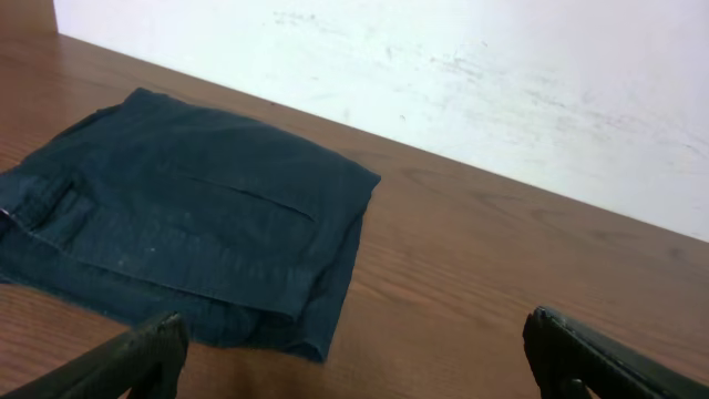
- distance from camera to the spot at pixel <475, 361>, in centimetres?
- 29.0 centimetres.
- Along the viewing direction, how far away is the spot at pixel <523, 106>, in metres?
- 0.544 metres.
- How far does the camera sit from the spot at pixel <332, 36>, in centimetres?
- 52.5 centimetres.
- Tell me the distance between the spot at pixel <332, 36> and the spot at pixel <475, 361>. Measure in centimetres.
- 45.9 centimetres.
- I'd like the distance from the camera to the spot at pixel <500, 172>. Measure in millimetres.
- 607 millimetres.
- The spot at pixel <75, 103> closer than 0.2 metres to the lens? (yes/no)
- No.
